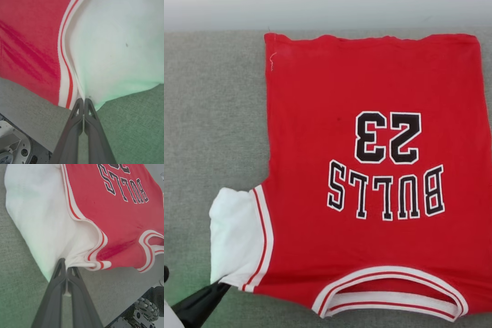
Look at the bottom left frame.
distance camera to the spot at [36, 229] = 4.1 inches
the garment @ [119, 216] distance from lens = 7.4 inches
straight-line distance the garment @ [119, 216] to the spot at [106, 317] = 5.8 inches
